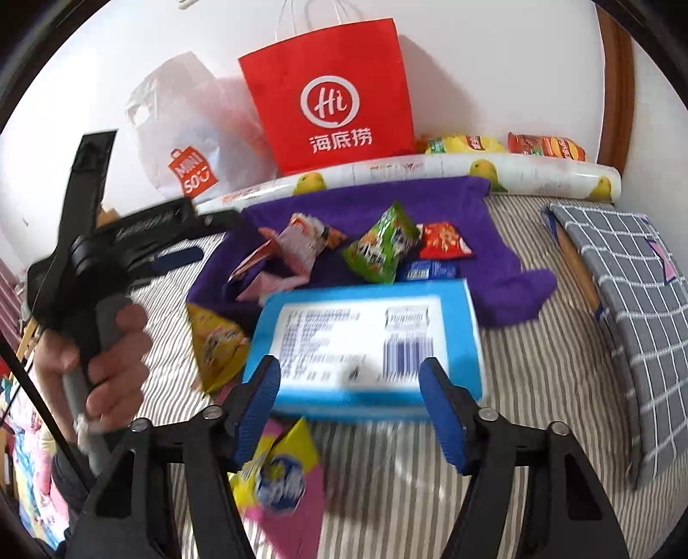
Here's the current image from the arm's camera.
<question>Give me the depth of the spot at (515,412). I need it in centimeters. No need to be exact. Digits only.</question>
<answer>16</answer>
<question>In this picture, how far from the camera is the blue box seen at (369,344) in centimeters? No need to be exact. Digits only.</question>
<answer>16</answer>
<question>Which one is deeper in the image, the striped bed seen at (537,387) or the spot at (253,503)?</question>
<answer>striped bed seen at (537,387)</answer>
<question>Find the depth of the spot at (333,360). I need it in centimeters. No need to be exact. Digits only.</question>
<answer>16</answer>
